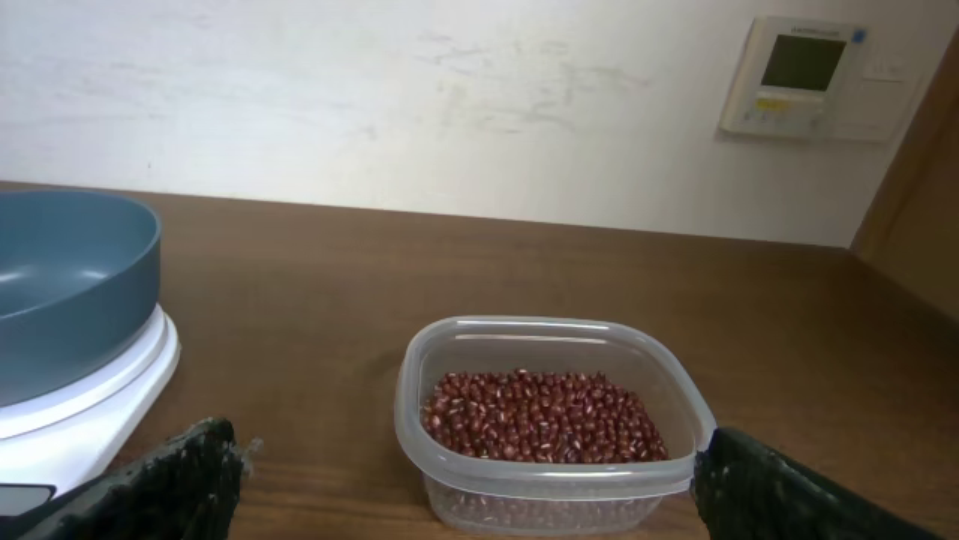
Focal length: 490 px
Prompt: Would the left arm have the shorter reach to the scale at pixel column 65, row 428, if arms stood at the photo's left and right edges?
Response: yes

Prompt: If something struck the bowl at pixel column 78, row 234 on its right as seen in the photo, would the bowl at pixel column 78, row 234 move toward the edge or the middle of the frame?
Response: the edge

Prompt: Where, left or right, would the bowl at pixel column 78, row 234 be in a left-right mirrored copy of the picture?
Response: right

